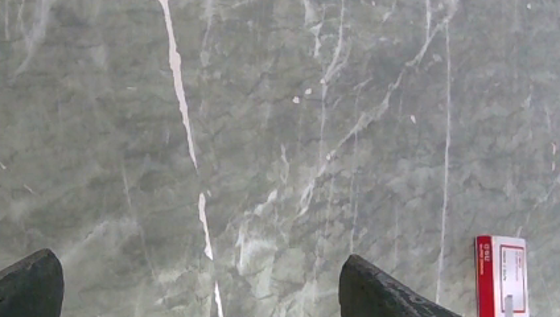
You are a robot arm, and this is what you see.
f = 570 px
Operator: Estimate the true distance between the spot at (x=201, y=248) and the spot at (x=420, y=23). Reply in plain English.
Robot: Roughly 22.6cm in a straight line.
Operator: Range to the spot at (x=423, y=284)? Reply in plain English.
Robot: 34.2cm or so.
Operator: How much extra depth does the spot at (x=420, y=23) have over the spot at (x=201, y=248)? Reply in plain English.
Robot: 13.6cm.
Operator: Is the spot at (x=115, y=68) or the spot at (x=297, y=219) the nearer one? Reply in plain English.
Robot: The spot at (x=115, y=68), by the look of it.
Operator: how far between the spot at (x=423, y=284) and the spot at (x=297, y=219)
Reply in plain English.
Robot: Somewhere around 10.0cm.
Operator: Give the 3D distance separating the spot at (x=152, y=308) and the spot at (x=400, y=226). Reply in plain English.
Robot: Estimated: 16.4cm.
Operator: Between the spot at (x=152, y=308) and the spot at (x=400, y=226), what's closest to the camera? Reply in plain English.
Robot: The spot at (x=152, y=308) is nearer the lens.
